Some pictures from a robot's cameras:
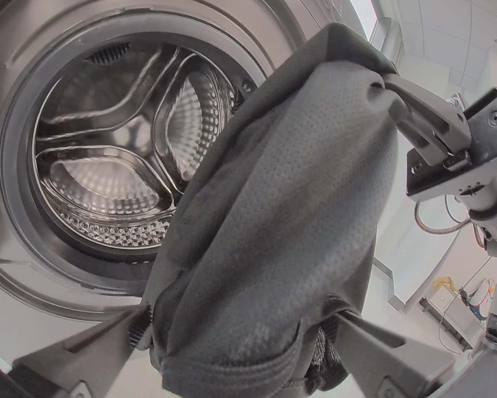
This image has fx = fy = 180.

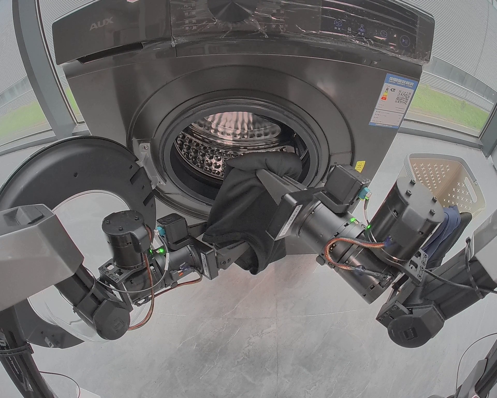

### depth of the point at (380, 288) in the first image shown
58.8 inches.

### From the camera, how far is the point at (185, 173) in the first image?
20.1 inches.

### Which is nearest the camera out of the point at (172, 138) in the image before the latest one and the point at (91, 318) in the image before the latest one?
The point at (91, 318) in the image before the latest one.

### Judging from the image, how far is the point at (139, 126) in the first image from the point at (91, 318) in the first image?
15.2 inches.

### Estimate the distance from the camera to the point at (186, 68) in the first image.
14.5 inches.

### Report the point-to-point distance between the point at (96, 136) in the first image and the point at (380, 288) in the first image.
90.0 inches.

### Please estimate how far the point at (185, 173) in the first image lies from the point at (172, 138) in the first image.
4.6 inches.

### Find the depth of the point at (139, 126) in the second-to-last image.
13.9 inches.

